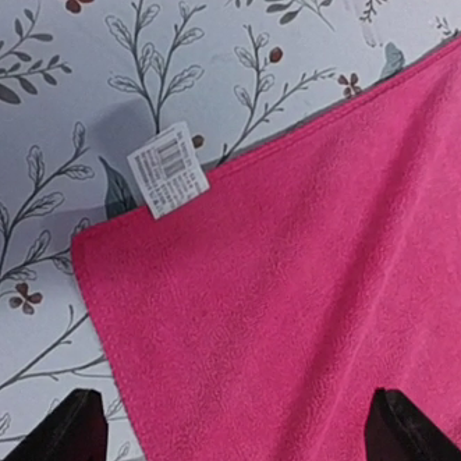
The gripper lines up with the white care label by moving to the left.
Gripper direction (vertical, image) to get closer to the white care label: up.
